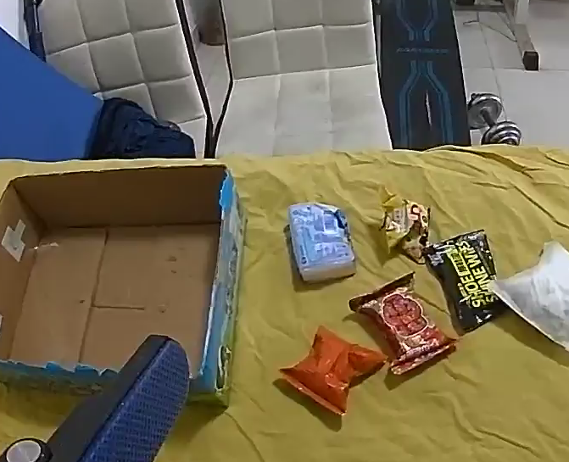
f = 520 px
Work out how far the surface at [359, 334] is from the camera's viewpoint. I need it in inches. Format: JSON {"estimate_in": 23}
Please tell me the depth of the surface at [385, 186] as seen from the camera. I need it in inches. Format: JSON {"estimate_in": 27}
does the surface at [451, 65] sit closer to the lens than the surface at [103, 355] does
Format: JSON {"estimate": false}
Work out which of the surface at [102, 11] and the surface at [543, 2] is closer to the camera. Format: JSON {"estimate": "surface at [102, 11]"}
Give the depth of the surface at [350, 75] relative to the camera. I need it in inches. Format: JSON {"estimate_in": 52}
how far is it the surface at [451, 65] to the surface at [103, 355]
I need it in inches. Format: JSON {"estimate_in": 60}
